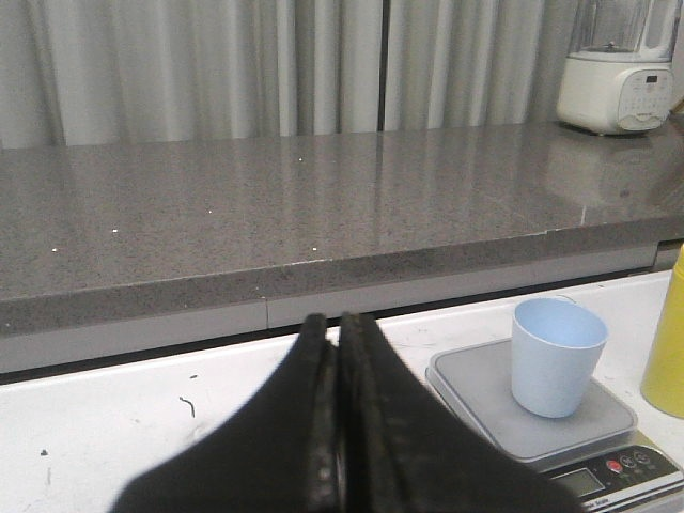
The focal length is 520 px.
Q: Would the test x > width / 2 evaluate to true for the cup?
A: yes
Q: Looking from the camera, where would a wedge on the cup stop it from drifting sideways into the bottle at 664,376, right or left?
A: right
